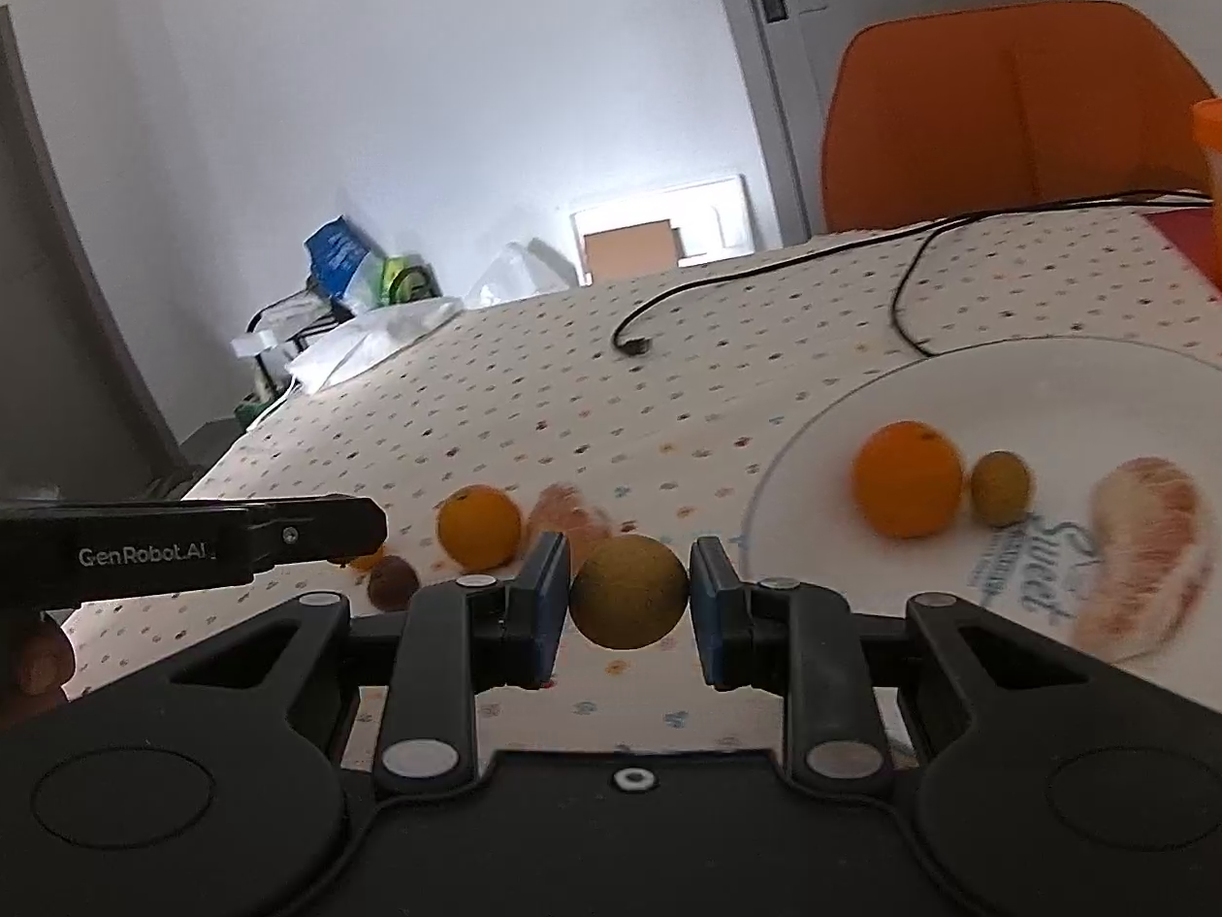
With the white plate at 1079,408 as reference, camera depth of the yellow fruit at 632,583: closer.
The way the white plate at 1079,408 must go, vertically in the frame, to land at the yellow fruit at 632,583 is down.
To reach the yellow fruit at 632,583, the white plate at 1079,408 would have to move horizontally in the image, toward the left.
